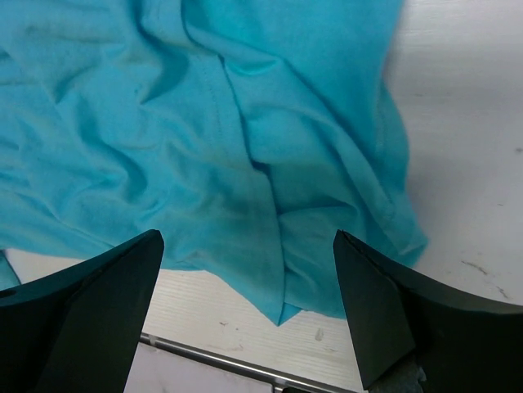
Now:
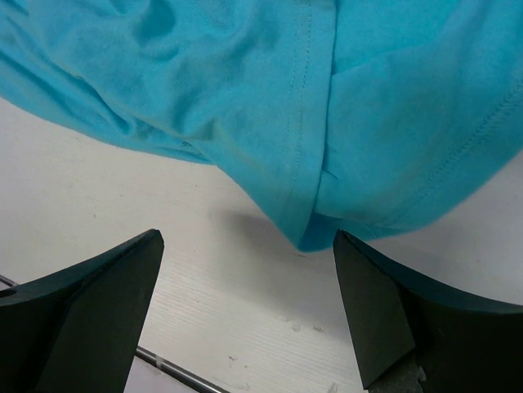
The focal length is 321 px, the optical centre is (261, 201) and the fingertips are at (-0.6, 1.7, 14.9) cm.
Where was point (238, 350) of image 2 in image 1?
[227, 315]
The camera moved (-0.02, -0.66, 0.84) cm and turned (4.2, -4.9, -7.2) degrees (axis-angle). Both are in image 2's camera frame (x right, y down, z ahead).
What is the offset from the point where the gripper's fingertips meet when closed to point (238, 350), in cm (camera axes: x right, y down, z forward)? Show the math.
Match in image 1: (227, 315)
Lens distortion: small, but the point shifts too little to triangulate reliably
Depth by eye ≈ 24.2 cm
Right of the camera = (x - centre x) * depth / focal length = (238 - 261) * 24.2 / 321 = -1.7 cm
Down from the camera = (y - centre y) * depth / focal length = (350 - 201) * 24.2 / 321 = 11.2 cm
From the fingertips = (right, down, depth) - fingertips = (-1.7, 11.2, 24.2) - (-0.6, 1.7, 14.9) = (-1.1, 9.5, 9.3) cm
Between the fingers? no
